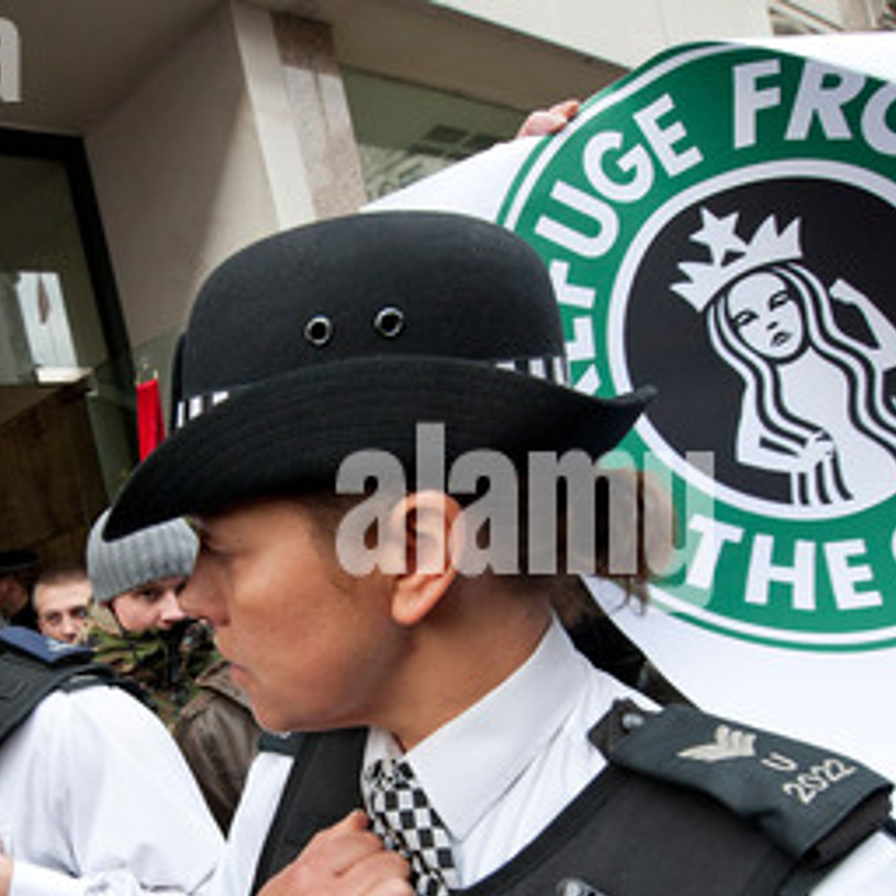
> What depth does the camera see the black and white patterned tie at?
about 87.9 centimetres
